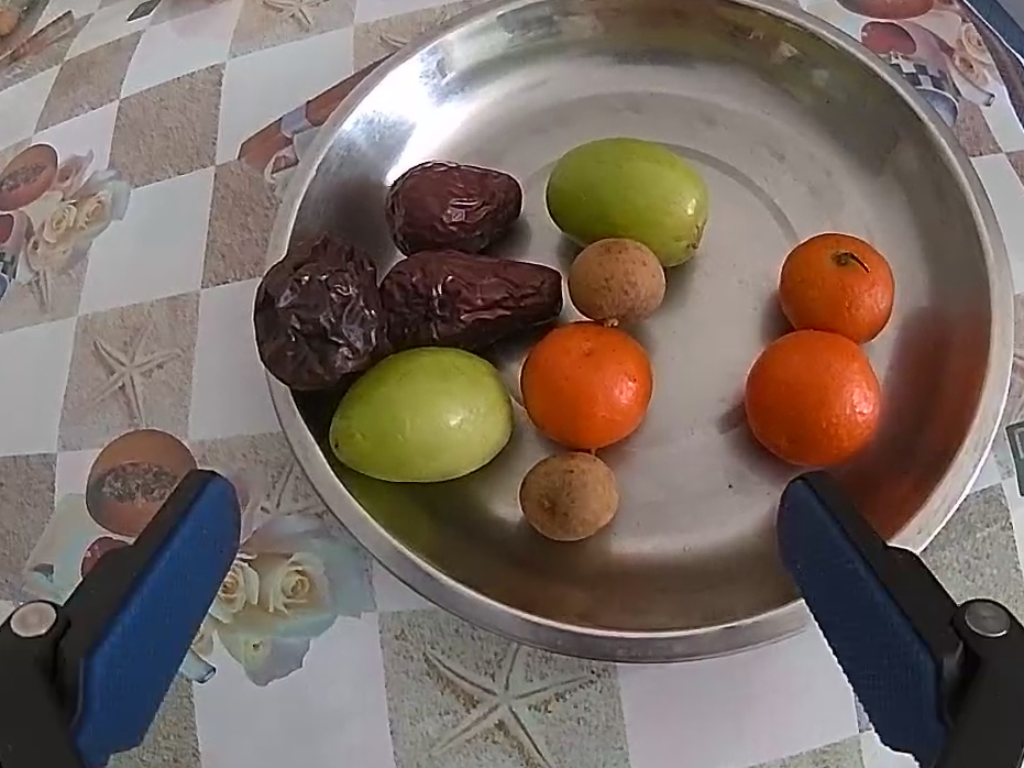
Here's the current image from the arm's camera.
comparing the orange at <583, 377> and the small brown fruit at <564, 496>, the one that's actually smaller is the small brown fruit.
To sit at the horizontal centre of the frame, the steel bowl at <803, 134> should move left.
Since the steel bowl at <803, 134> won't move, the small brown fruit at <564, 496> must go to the right in the image to meet it.
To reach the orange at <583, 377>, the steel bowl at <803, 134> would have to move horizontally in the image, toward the left.
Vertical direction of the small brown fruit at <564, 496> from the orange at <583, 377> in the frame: down
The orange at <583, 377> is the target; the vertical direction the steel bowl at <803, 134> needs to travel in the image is down.
